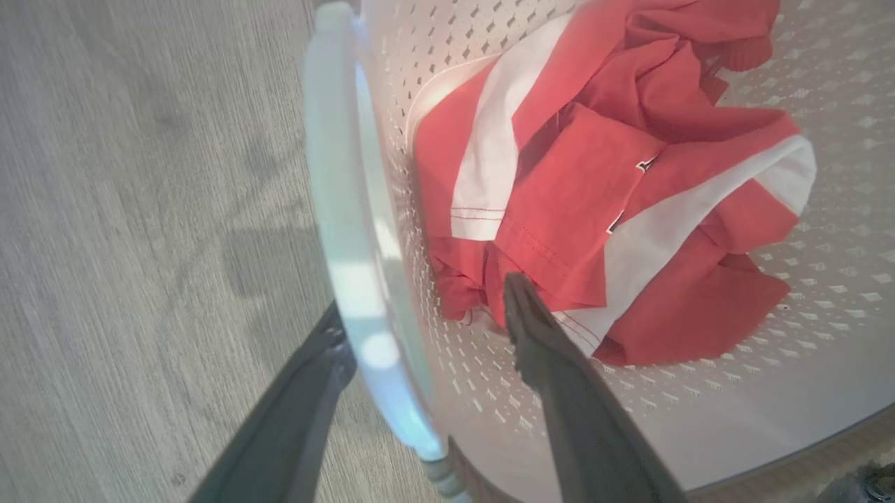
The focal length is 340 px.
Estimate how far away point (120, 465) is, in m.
0.23
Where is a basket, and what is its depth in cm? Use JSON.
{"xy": [735, 411], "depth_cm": 15.0}
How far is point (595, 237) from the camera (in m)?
0.18
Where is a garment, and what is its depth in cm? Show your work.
Location: (607, 186)
Endpoints: (424, 207), (813, 158)
Span in the image = √((813 − 424)² + (207 − 158)²) = 392 px
Real span ≈ 18.3 cm
Distance from the camera = focal length × real span / span in the image = 340 × 18.3 / 392 = 15.9 cm
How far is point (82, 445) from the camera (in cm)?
22.8
